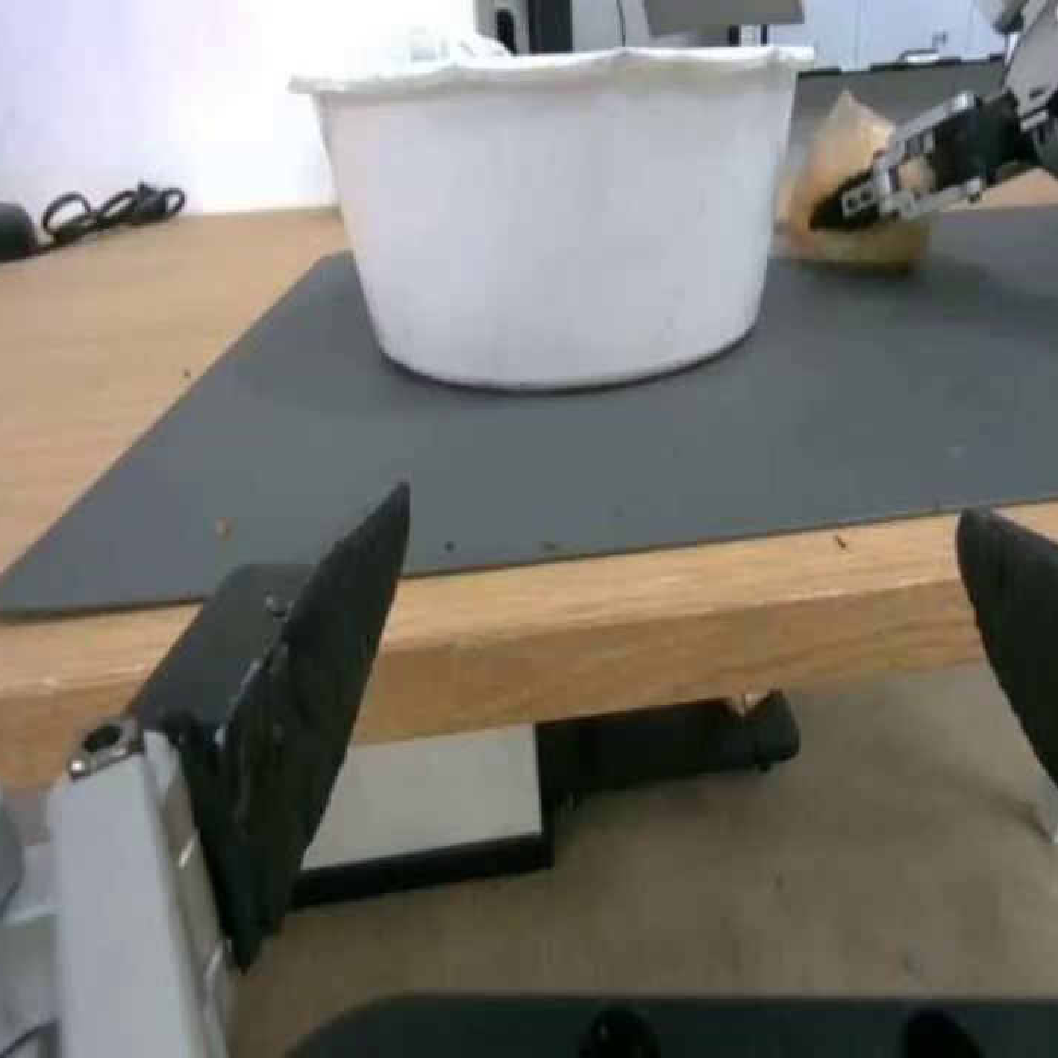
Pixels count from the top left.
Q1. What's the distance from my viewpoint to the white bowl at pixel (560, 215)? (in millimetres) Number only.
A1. 263

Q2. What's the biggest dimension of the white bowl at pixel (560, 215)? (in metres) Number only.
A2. 0.181

